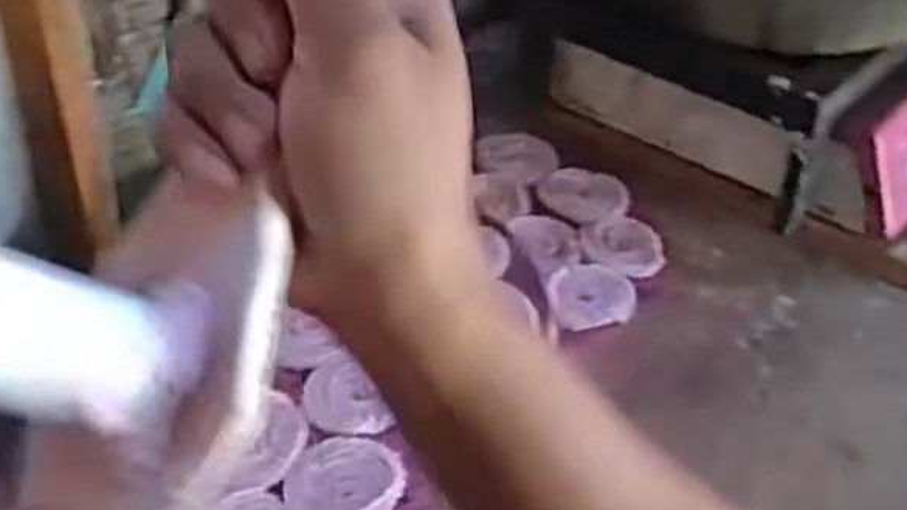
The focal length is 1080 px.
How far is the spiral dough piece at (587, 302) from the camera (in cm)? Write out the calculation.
Edges: (549, 297), (637, 297)
Physical span ≈ 7.4 cm
Span in pixels = 637 − 549 = 88 px
Distance = focal length × physical span / span in pixels = 1080 × 7.4 / 88 = 90.8 cm
